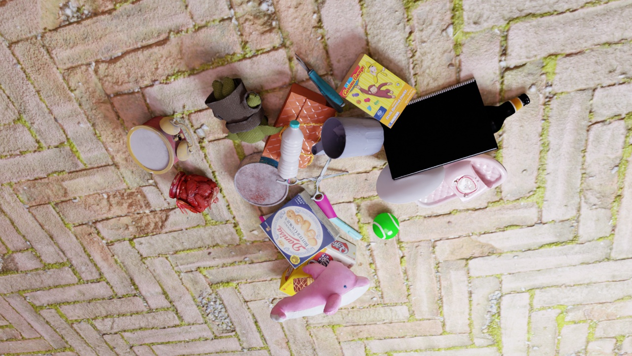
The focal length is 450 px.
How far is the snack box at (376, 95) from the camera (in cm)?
89.2
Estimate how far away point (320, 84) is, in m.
0.875
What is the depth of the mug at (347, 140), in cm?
94.5
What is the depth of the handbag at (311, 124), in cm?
97.8
